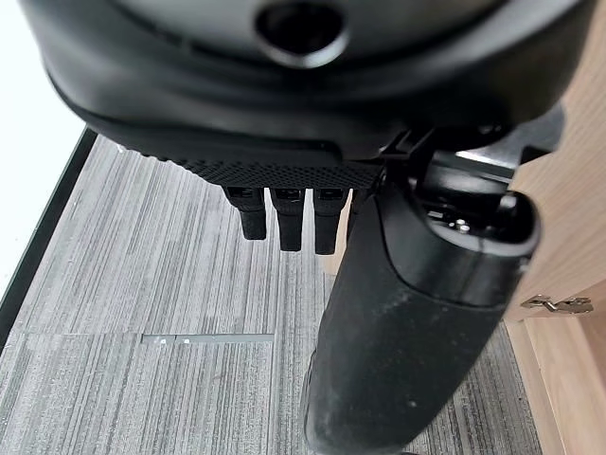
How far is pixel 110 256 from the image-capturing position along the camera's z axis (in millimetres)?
655

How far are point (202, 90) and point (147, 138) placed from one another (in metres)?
0.02

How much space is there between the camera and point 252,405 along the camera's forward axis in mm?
509

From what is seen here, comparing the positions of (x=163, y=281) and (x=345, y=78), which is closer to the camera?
(x=345, y=78)

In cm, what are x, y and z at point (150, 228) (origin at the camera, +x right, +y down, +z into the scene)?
(-40.3, -2.3, 69.6)

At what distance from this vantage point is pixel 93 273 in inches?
24.85

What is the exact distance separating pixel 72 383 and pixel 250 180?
2.202 ft

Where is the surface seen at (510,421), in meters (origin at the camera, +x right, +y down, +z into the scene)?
(0.325, 0.306, 0.479)

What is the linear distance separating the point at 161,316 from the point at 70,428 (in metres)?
0.22

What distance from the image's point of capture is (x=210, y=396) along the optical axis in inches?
20.31

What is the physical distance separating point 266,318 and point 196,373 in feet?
0.52

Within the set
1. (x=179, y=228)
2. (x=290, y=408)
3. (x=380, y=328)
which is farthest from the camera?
(x=179, y=228)

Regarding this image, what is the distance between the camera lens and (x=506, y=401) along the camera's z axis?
49.1 cm

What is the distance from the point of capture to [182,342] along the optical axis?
56.1 centimetres

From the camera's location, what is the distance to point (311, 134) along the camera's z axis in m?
0.06

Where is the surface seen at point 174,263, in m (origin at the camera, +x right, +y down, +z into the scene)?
(-0.320, 0.058, 0.648)

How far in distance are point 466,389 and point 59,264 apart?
2.855 feet

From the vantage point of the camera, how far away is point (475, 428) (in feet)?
1.55

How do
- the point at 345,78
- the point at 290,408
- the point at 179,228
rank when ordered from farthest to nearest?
the point at 179,228 → the point at 290,408 → the point at 345,78

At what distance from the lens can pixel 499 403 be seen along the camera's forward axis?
49.1 centimetres

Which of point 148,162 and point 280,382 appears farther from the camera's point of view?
point 148,162

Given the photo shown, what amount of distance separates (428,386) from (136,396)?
61.5 cm

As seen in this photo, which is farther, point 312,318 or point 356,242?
point 312,318
